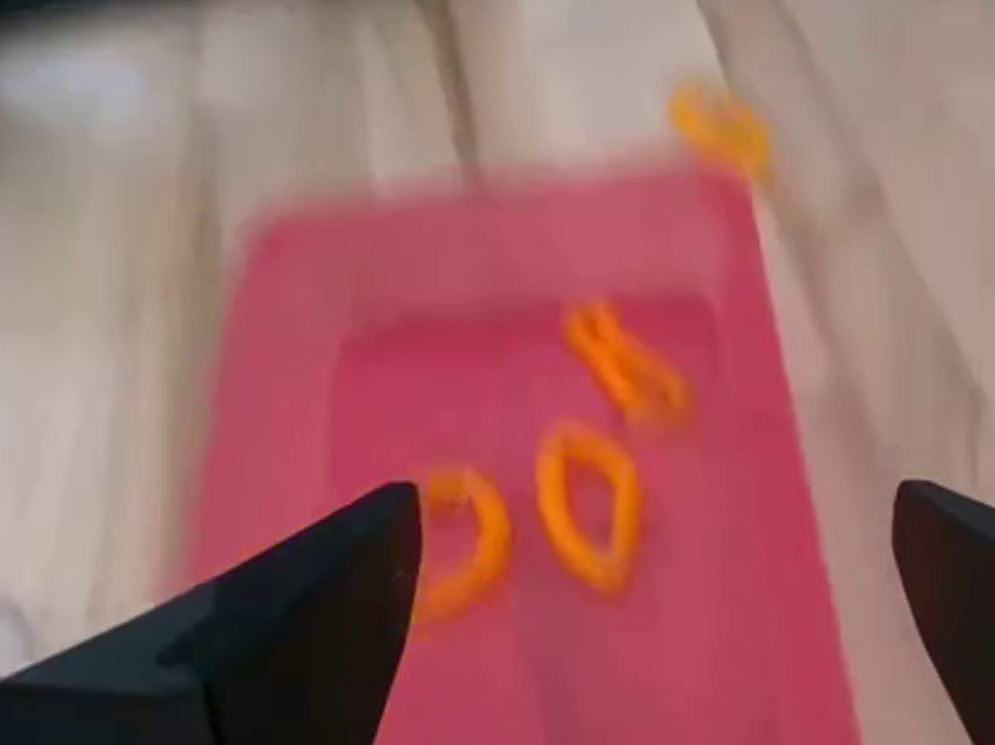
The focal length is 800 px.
Sideways, where's the orange keychain at <572, 442> compared to the fingertips? Roughly is fine. Left: 19 mm.
depth from camera for the orange keychain at <572, 442>
Roughly is fine. About 305 mm.
